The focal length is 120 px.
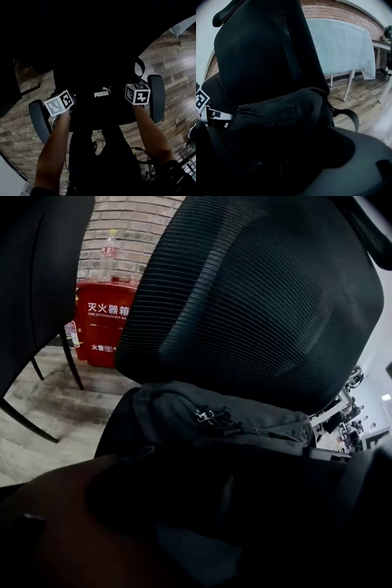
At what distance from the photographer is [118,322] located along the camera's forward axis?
0.457m

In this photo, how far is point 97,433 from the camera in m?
0.442

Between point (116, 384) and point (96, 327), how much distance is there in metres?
0.346

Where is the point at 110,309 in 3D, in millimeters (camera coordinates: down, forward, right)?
(-386, 395, -398)

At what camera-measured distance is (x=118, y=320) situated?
44.8 centimetres

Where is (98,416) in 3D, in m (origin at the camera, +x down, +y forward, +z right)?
(0.126, 0.488, -0.502)

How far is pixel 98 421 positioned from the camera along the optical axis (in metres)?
0.473

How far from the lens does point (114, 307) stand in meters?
0.392

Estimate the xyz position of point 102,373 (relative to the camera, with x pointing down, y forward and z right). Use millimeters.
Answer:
(-122, 623, -609)

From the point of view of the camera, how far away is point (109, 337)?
504 mm

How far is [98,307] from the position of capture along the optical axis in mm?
368

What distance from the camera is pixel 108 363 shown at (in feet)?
2.065

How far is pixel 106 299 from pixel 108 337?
210 millimetres

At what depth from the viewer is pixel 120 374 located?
0.679 m
